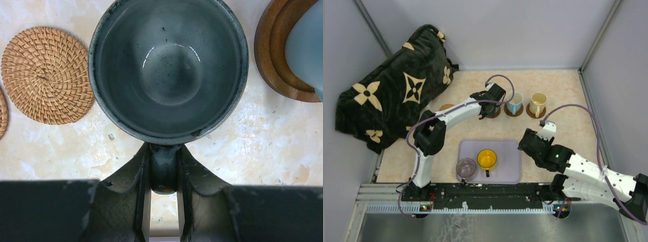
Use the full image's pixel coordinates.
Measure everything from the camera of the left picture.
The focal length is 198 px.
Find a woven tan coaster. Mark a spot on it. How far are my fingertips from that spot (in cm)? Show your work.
Where the fingertips would meet: at (165, 146), depth ≈ 14.9 cm
Woven tan coaster: at (47, 75), depth ≈ 19.6 cm
Ahead = object depth − fingertip depth = 19.6 − 14.9 = 4.7 cm
Right of the fingertips ≈ -11.8 cm
Down from the fingertips ≈ -6.5 cm
Total distance = √(ahead² + right² + down²) = √(4.7² + (-11.8)² + (-6.5)²) = 14.3 cm
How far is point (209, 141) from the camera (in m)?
0.205
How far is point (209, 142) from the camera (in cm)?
20.5
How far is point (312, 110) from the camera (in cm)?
18.9
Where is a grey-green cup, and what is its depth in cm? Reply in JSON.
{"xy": [169, 66], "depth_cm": 12.5}
